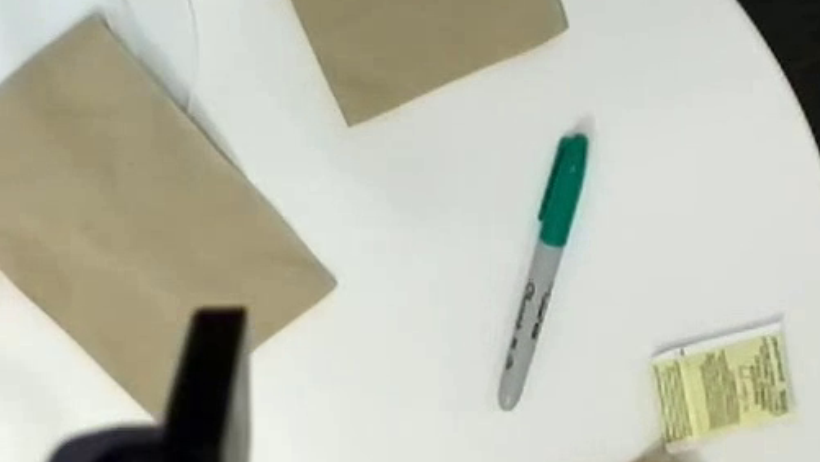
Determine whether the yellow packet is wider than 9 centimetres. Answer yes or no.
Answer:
no
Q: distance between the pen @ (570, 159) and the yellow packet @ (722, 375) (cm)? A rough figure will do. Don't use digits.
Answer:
fourteen centimetres
